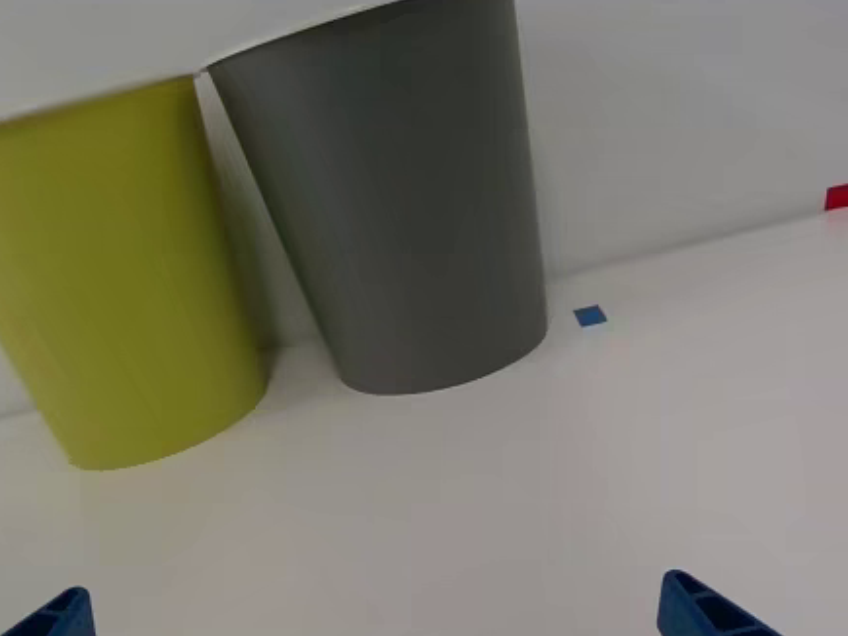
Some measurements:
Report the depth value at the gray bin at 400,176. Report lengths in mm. roughly 442 millimeters
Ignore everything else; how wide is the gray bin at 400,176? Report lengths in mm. roughly 164 millimeters
